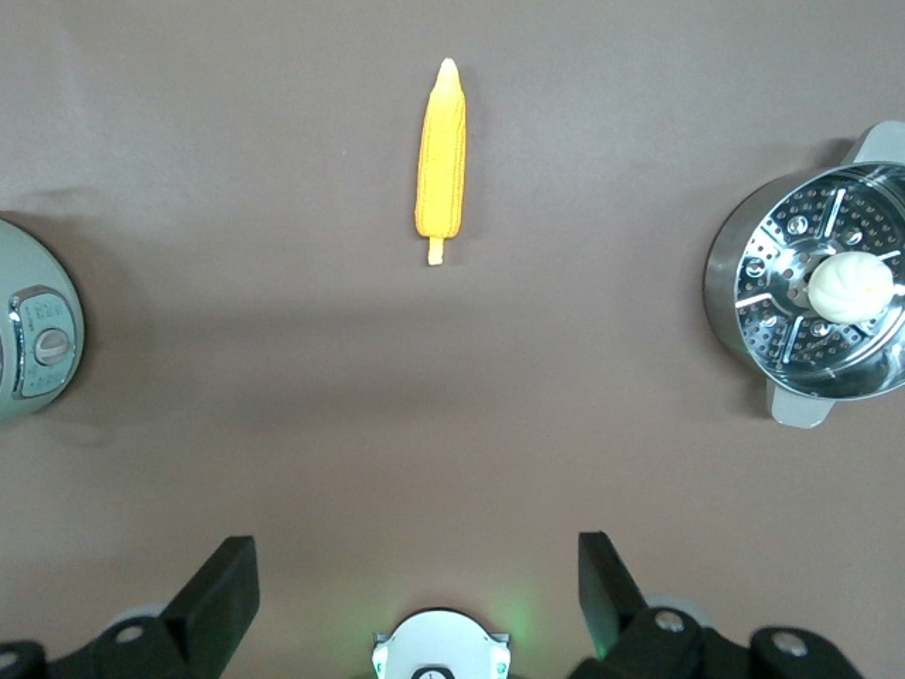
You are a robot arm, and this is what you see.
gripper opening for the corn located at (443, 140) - 50 mm
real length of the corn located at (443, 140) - 211 mm
